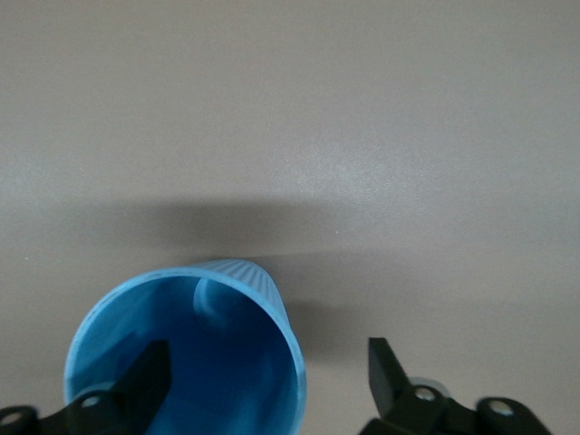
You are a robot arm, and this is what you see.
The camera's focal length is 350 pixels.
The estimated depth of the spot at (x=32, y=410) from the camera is 100 millimetres.
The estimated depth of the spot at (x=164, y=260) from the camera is 213 millimetres.
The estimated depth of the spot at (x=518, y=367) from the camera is 217 millimetres.
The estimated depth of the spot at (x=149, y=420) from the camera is 129 millimetres.
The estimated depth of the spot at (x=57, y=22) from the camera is 205 millimetres.
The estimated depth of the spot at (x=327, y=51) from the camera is 206 millimetres.
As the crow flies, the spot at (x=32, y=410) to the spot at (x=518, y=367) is 249 millimetres.
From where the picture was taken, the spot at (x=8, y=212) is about 212 millimetres away.
